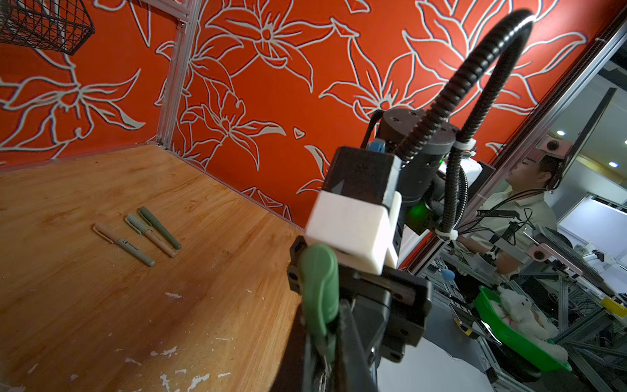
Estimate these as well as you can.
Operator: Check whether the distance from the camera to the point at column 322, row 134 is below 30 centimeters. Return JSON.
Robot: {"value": false}
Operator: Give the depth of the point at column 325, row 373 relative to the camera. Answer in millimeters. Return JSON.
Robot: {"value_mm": 62}
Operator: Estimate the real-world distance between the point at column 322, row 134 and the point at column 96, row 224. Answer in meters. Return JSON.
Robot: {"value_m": 0.575}
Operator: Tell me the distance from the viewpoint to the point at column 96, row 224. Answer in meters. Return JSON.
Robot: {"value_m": 0.420}
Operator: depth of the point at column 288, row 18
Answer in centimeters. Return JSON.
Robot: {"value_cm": 62.2}
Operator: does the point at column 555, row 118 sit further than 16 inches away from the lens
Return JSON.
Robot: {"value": true}
